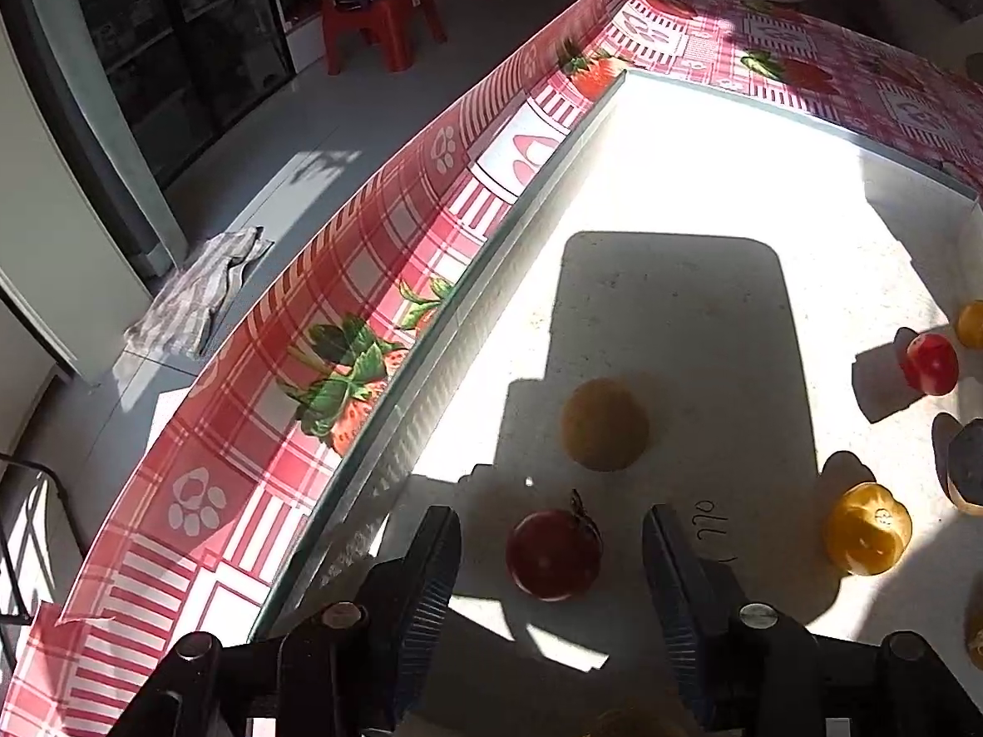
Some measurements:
In image coordinates where y increases downward, which object has the smaller y value: the dark red tomato at pixel (555, 555) or the brown kiwi at pixel (605, 424)?
A) the brown kiwi B) the dark red tomato
Answer: A
Suppose the image is rotated 180 degrees. Which of the brown kiwi at pixel (605, 424) or the dark red tomato at pixel (555, 555) would end up nearer the bottom edge?
A) the brown kiwi B) the dark red tomato
Answer: A
